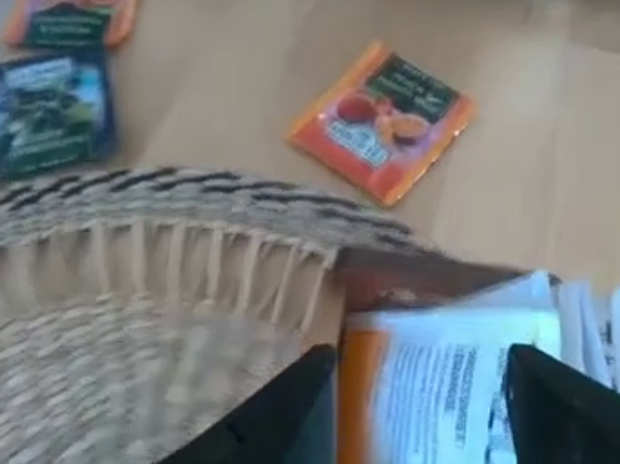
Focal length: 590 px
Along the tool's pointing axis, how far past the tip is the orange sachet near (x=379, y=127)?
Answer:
195 mm from the fingertips.
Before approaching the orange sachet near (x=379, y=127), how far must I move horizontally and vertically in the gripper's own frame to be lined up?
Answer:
The gripper should go 1 mm left and 27 mm up.
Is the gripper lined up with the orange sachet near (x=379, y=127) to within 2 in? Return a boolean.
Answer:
true
